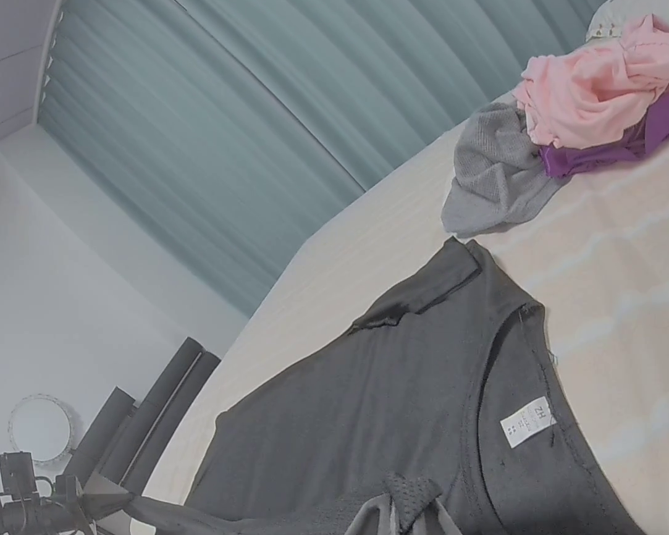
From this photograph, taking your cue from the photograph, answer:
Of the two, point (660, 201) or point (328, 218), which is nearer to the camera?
point (660, 201)

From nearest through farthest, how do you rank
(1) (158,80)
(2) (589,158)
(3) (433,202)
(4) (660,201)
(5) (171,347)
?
(4) (660,201) < (2) (589,158) < (3) (433,202) < (1) (158,80) < (5) (171,347)

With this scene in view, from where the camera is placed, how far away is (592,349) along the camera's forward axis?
0.485 ft

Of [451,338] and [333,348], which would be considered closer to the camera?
[451,338]

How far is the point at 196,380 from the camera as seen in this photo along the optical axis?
2.251m

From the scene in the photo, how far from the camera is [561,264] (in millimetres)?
222

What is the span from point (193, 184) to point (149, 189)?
47.9cm

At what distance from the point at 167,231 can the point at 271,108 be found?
4.597 feet

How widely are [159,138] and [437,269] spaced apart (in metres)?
2.216

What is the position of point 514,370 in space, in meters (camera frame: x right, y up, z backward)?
(0.119, -0.065, -0.183)

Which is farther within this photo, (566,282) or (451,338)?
(451,338)

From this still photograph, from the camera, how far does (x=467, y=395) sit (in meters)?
0.196

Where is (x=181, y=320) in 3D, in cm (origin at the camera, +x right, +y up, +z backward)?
(-121.7, -37.4, -243.9)

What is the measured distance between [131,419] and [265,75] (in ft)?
7.281

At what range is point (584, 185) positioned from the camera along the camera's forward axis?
10.70 inches

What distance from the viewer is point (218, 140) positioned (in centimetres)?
182.4

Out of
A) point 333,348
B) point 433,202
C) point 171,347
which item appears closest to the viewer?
point 333,348

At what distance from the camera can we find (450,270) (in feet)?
1.048

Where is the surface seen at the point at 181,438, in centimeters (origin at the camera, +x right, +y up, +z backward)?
(-44.7, -45.3, -78.8)

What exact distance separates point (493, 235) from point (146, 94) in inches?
88.08

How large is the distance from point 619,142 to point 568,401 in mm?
284

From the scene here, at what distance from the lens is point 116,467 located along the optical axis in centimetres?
167.5

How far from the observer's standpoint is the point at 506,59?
3.486 feet
